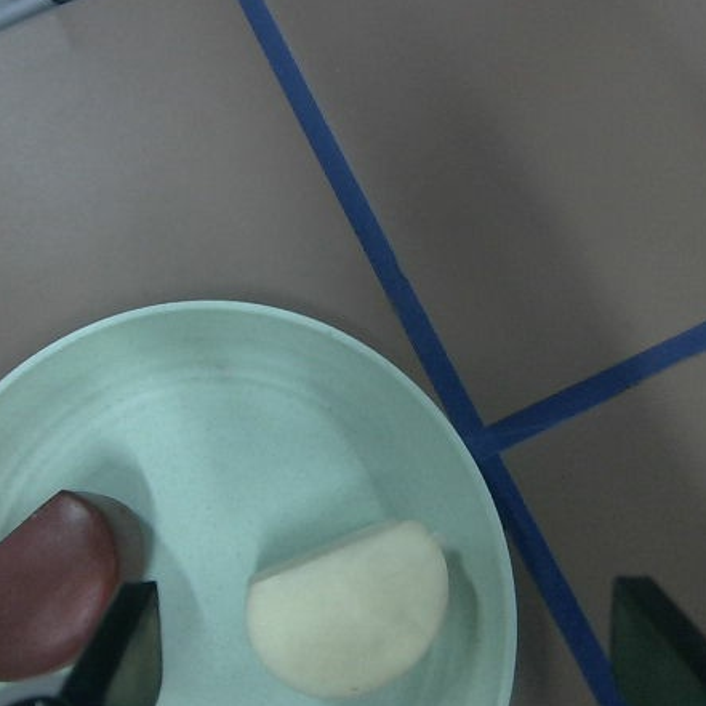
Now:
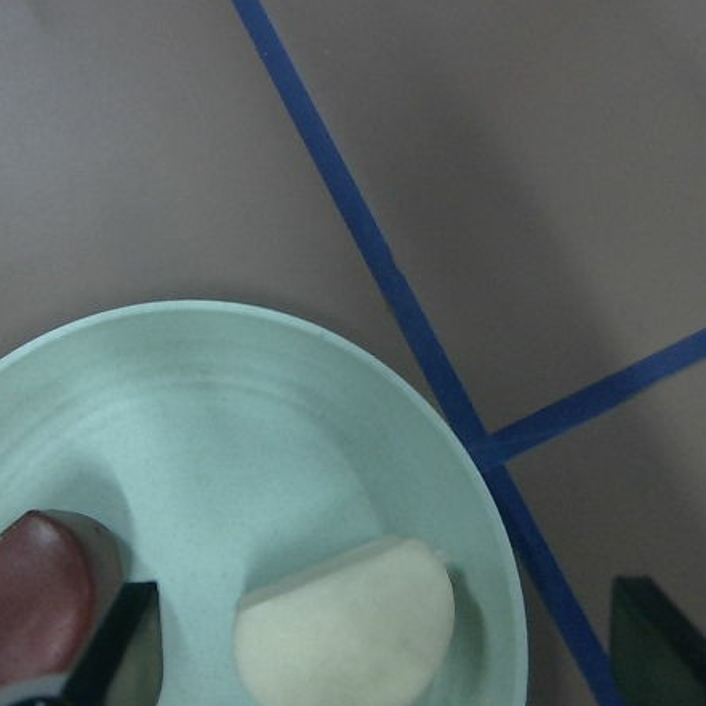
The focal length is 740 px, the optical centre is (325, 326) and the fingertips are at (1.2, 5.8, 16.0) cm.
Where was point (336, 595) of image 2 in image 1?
[339, 571]
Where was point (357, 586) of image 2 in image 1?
[359, 563]
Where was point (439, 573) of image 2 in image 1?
[434, 552]
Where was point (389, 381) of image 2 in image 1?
[392, 376]
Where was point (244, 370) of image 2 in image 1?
[258, 365]
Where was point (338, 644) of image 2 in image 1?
[341, 615]
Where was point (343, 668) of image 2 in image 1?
[345, 637]
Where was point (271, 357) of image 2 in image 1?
[283, 353]
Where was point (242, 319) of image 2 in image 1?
[256, 318]
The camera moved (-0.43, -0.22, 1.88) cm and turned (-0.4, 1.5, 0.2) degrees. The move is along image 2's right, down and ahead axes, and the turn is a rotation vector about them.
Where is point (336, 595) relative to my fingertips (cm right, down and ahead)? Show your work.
Same point in image 1: (339, 571)
Lens distortion: small
With the camera's turn undone = (339, 571) rotated by (0.4, -1.5, -0.2) degrees = (320, 565)
Parallax in y = 565 - 595 = -30 px
Pixels from centre = 565 - 326 = 239 px
Depth = (focal length * move down - pixels from centre * move ahead) / parallax = (740 * (-0.22) - 239 * 1.88) / (-30) = (-162.8 - 449.32) / (-30) = -612.12 / (-30) = 20.4 cm
Right of the camera = (x - centre x) * depth / focal length = (336 - 325) * 20.4 / 740 = 0.3 cm
Down from the camera = (y - centre y) * depth / focal length = (595 - 326) * 20.4 / 740 = 7.4 cm
From the fingertips = (right, down, depth) - fingertips = (0.3, 7.4, 20.4) - (1.2, 5.8, 16.0) = (-0.9, 1.6, 4.4) cm
Would closing now pinch that exact spot? no
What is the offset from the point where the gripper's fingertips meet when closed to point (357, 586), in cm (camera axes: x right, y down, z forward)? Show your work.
Same point in image 1: (359, 563)
Lens distortion: small
With the camera's turn undone = (359, 563) rotated by (0.4, -1.5, -0.2) degrees = (340, 557)
Parallax in y = 557 - 586 = -29 px
Pixels from centre = 557 - 326 = 231 px
Depth = (focal length * move down - pixels from centre * move ahead) / parallax = (740 * (-0.22) - 231 * 1.88) / (-29) = (-162.8 - 434.28) / (-29) = -597.08 / (-29) = 20.6 cm
Right of the camera = (x - centre x) * depth / focal length = (357 - 325) * 20.6 / 740 = 0.9 cm
Down from the camera = (y - centre y) * depth / focal length = (586 - 326) * 20.6 / 740 = 7.2 cm
From the fingertips = (right, down, depth) - fingertips = (0.9, 7.2, 20.6) - (1.2, 5.8, 16.0) = (-0.3, 1.4, 4.6) cm
Would closing now pinch that exact spot? no
